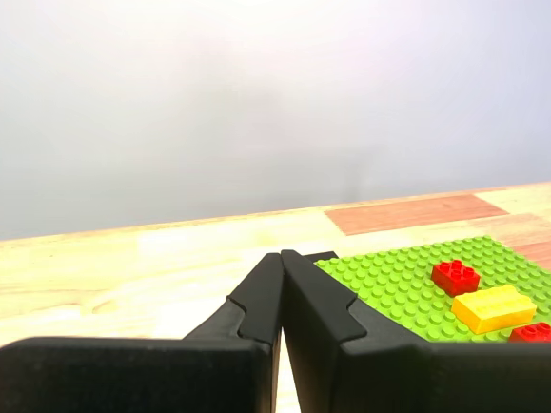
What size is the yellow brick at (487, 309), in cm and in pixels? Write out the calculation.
True size ≈ 6.8 cm
Edge pixels: (456, 317), (530, 300)
Size in pixels = √((530 − 456)² + (317 − 300)²) = 76 px
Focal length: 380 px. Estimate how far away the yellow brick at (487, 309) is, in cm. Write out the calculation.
Distance from the camera = focal length × true size ÷ size in pixels = 380 × 6.8 ÷ 76 = 34.0 cm
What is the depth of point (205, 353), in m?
0.034
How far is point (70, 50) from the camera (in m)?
0.863
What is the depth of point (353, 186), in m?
1.221
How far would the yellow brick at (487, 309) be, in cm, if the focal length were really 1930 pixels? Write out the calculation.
Distance from the camera = focal length × true size ÷ size in pixels = 1930 × 6.8 ÷ 76 = 172.7 cm
